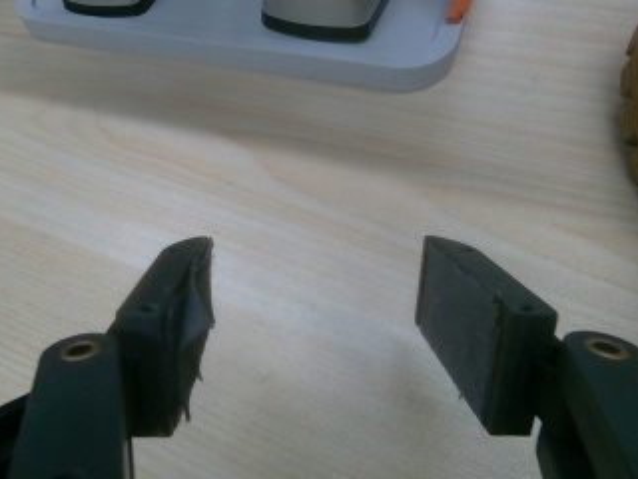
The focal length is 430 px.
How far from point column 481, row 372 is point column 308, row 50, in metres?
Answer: 0.150
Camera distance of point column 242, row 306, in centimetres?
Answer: 14.2
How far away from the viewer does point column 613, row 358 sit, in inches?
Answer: 2.6
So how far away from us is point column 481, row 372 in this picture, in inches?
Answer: 3.1
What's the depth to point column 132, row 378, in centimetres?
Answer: 6.5
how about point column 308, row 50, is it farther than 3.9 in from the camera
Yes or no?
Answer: yes
